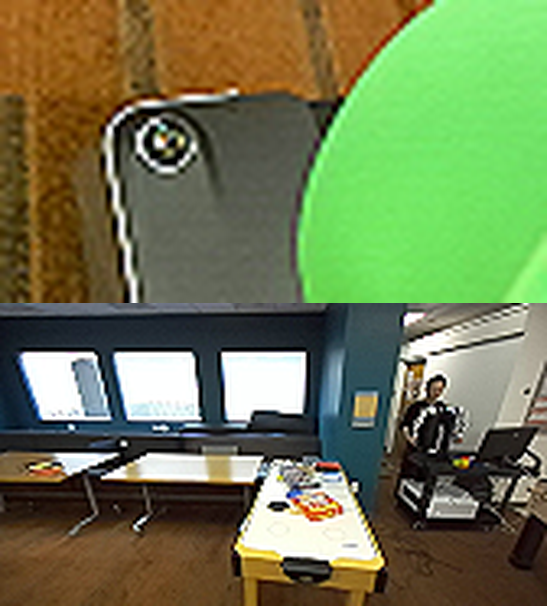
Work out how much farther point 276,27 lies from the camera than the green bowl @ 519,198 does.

90.7 cm

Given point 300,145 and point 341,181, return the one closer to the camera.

point 341,181

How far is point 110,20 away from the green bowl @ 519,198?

87.1 cm

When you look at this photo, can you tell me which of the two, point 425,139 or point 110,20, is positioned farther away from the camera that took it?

point 110,20

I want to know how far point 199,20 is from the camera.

96.3 cm

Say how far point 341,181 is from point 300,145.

43.9 cm

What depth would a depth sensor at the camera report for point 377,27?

112.3 cm

